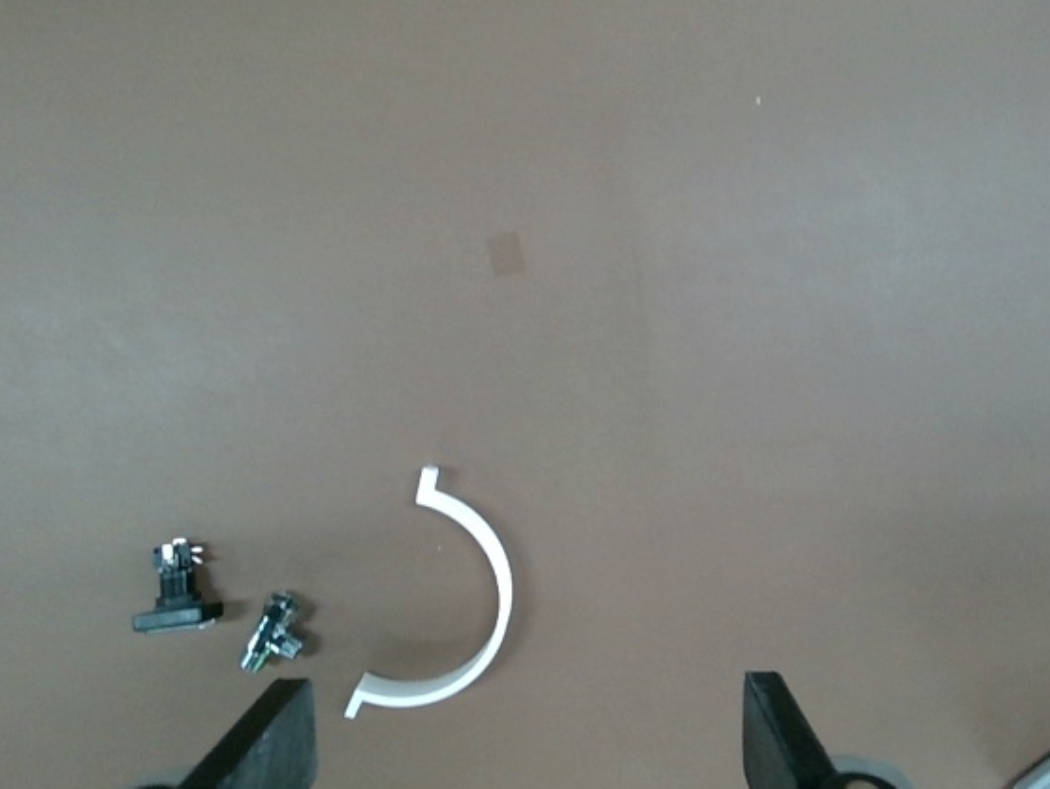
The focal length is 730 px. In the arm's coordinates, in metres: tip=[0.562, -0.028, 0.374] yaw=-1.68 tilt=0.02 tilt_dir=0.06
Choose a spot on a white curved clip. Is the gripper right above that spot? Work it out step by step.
White curved clip: at (386, 692)
Spot straight below the gripper: (567, 467)
Error right in the picture ≈ -0.136 m
Error up in the picture ≈ -0.163 m
Picture right, in the arm's axes = (cos(yaw), sin(yaw)) = (cos(-1.68), sin(-1.68)) = (-0.109, -0.994)
Picture up, in the arm's axes = (-sin(yaw), cos(yaw)) = (0.994, -0.109)
Move = error right × picture right + error up × picture up = -0.136 × (-0.109, -0.994) + (-0.163) × (0.994, -0.109) = (-0.147, 0.153) m
New position = tip + move = (0.562, -0.028) + (-0.147, 0.153) = (0.415, 0.125) m
Distance to move = √((-0.147)² + 0.153²) = 0.212 m
Lined up (within 0.02 m)? 0.212 ≥ 0.02, so no
